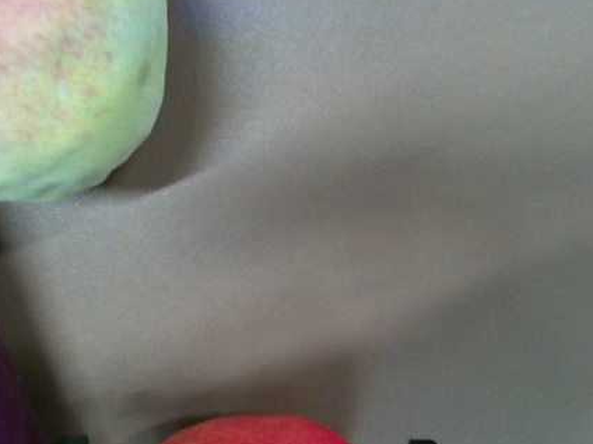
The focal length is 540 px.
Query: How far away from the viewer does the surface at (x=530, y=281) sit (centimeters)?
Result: About 17.0 centimetres
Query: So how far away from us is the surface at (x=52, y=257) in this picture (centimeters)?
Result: About 16.8 centimetres
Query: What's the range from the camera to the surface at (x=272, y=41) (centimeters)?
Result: About 15.9 centimetres
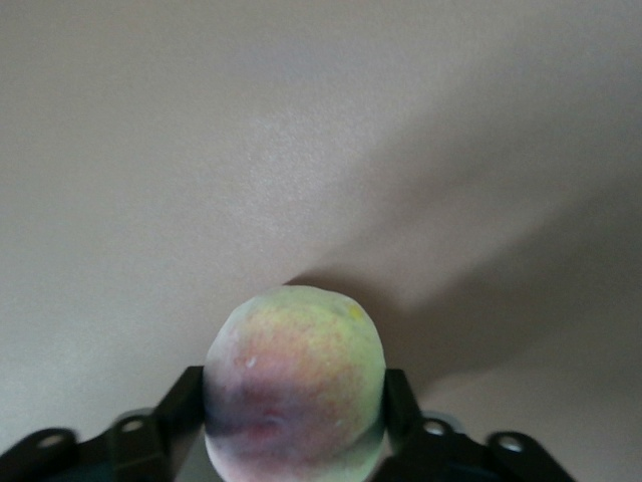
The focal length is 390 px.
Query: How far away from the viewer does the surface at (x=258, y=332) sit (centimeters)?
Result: About 13.7 centimetres
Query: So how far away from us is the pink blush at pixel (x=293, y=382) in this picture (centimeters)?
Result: About 13.0 centimetres
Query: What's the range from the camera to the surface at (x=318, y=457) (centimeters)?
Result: About 12.8 centimetres
